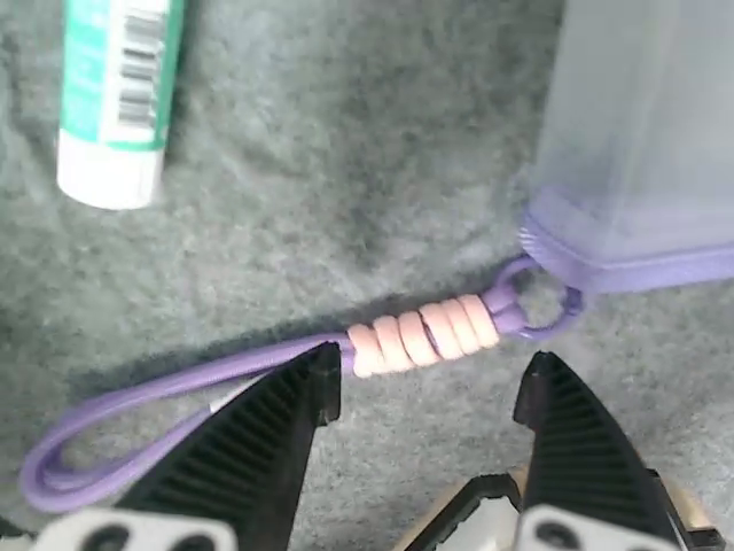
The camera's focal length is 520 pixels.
Operator: Report the depth value at the glue stick at x=115, y=93.
1: 98 mm
2: 188 mm
3: 698 mm
4: 363 mm
Robot: 1
Operator: How far does the spot at pixel x=428, y=263 sit from the spot at pixel x=18, y=84?
1: 402 mm
2: 104 mm
3: 204 mm
Robot: 2
Operator: I'd like the distance from the camera to the grey mat at x=377, y=172.
1: 61 mm
2: 29 mm
3: 128 mm
4: 267 mm
Robot: 3
Operator: which one is more distant the spot at pixel x=428, y=263 or the spot at pixel x=700, y=350
1: the spot at pixel x=428, y=263
2: the spot at pixel x=700, y=350
Robot: 2
Operator: Is the camera closer to the spot at pixel x=168, y=350 than to the spot at pixel x=82, y=137?
1: No
2: Yes
Robot: 1
Operator: Where along the depth axis is the spot at pixel x=223, y=101, counting from the camera?
1: 171 mm
2: 117 mm
Robot: 2
Operator: Next, the distance between the glue stick at x=115, y=93 and the grey mat at x=377, y=172.
1: 58 mm
2: 99 mm
Robot: 1
